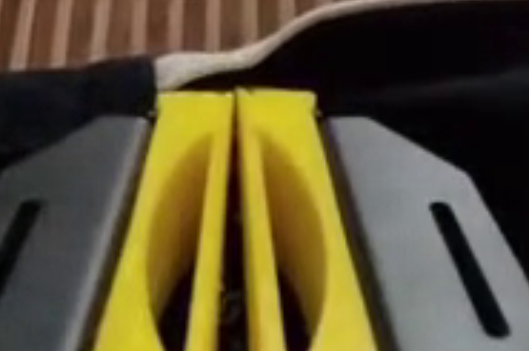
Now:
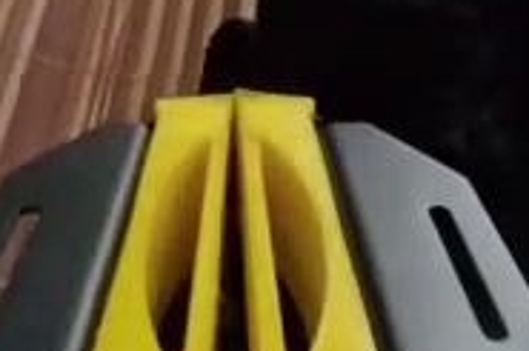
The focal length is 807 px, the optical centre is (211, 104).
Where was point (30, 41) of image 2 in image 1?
out of view
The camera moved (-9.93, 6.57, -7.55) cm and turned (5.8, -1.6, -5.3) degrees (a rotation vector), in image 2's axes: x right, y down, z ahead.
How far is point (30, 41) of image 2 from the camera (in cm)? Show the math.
In image 1: out of view, so can't triangulate
Depth by eye ~ 43.5 cm
